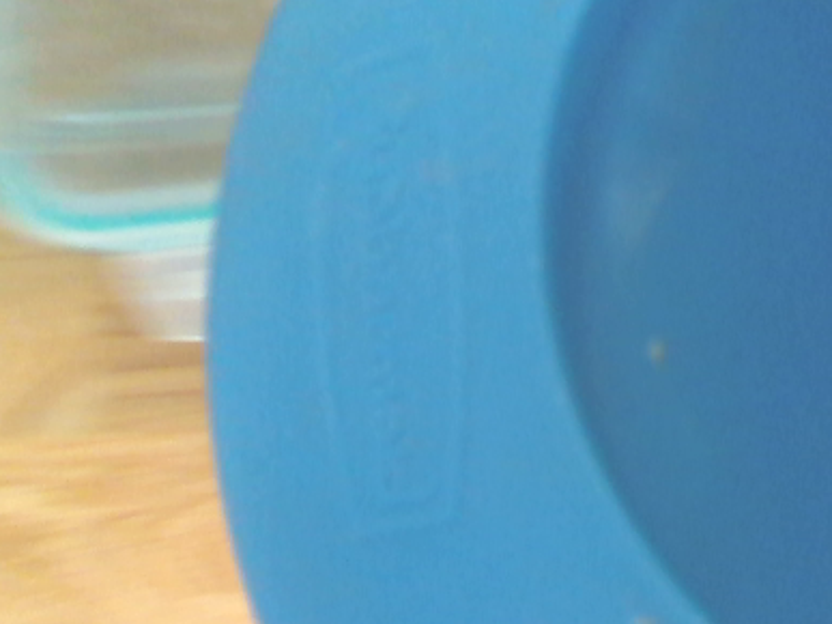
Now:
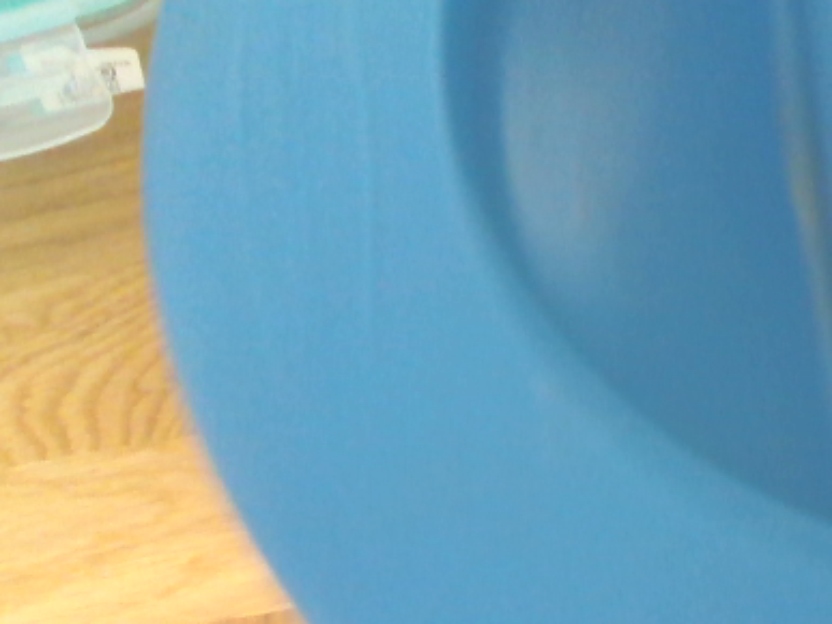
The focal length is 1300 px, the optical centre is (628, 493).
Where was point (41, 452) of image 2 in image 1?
[210, 587]
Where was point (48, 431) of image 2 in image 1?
[217, 568]
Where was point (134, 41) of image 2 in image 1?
hidden
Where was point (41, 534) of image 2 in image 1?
out of view
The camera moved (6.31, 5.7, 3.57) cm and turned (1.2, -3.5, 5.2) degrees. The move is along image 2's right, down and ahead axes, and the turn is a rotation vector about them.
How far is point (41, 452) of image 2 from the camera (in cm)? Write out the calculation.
Same point in image 1: (210, 587)
Lens distortion: small
Corrected for the turn = (210, 587) rotated by (-1.2, 3.5, -5.2) degrees = (306, 646)
Parallax in x = 306 - 41 = 265 px
Pixels from centre = 306 - 628 = -322 px
Depth = (focal length * move right - pixels from centre * move ahead) / parallax = (1300 * 6.31 - (-322) * 3.57) / 265 = (8203 - (-1149.54)) / 265 = 9352.54 / 265 = 35.3 cm
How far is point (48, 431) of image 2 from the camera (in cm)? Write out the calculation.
Same point in image 1: (217, 568)
Lens distortion: small
Corrected for the turn = (217, 568) rotated by (-1.2, 3.5, -5.2) degrees = (312, 627)
Parallax in x = 312 - 48 = 264 px
Pixels from centre = 312 - 628 = -316 px
Depth = (focal length * move right - pixels from centre * move ahead) / parallax = (1300 * 6.31 - (-316) * 3.57) / 264 = (8203 - (-1128.12)) / 264 = 9331.12 / 264 = 35.3 cm
